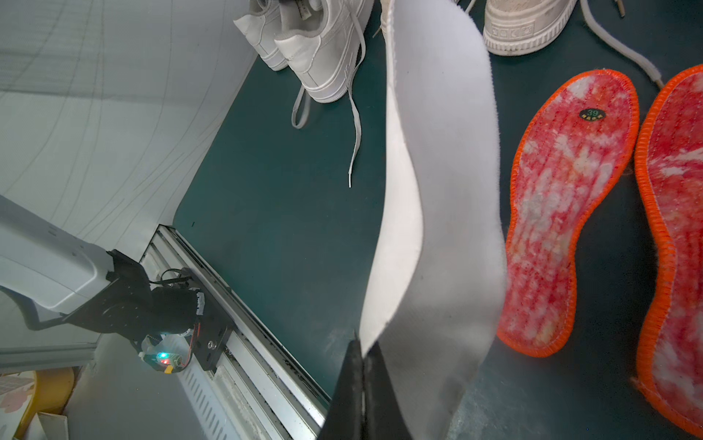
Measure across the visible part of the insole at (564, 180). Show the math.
Physical size ≈ 24.5 cm
Opposite edges: (508, 345), (602, 70)
Size in pixels = sqrt((602 - 508)^2 + (345 - 70)^2) = 291 px
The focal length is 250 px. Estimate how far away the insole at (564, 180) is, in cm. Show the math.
Distance from the camera = focal length * physical size / size in pixels = 250 * 24.5 / 291 = 21.0 cm
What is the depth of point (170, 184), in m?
0.57
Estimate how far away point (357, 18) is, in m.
0.37
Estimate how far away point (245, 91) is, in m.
0.61
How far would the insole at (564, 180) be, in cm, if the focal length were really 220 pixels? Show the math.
Distance from the camera = focal length * physical size / size in pixels = 220 * 24.5 / 291 = 18.5 cm
